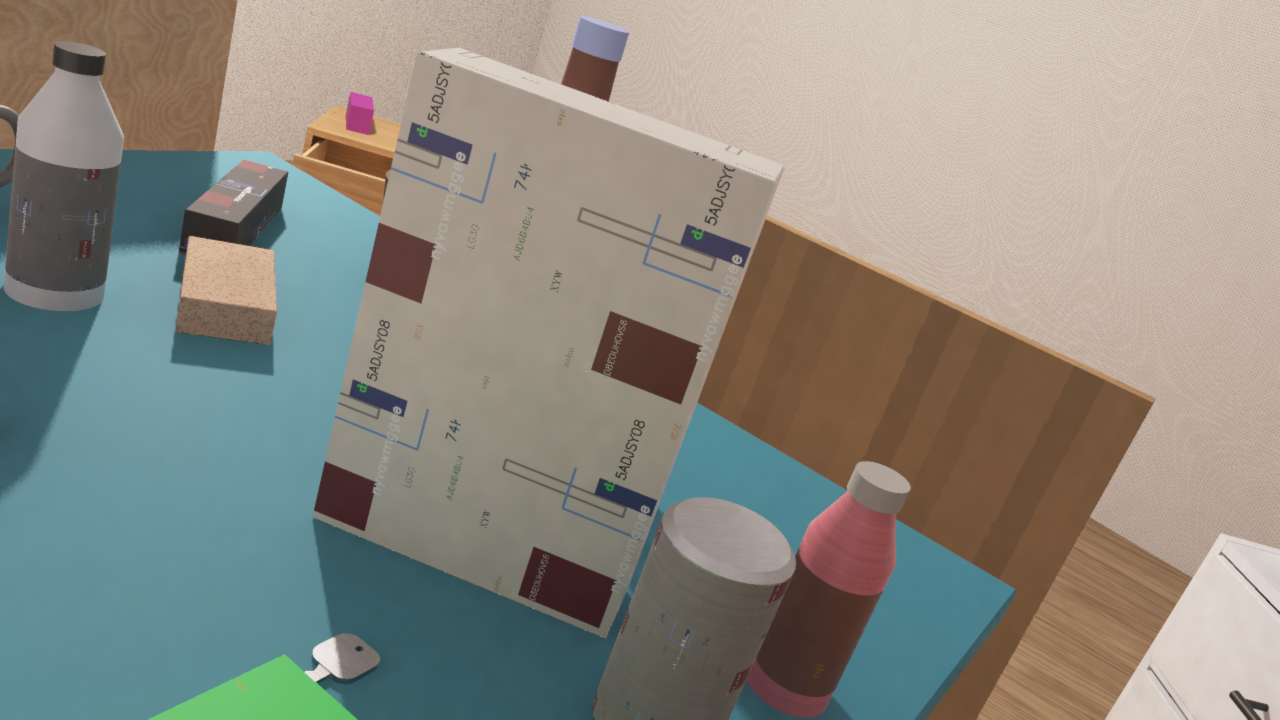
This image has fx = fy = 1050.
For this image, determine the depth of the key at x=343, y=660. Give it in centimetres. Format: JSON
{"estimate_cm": 50.4}
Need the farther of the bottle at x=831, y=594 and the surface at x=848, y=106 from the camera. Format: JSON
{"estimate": "surface at x=848, y=106"}
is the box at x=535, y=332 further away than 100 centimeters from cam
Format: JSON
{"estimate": false}
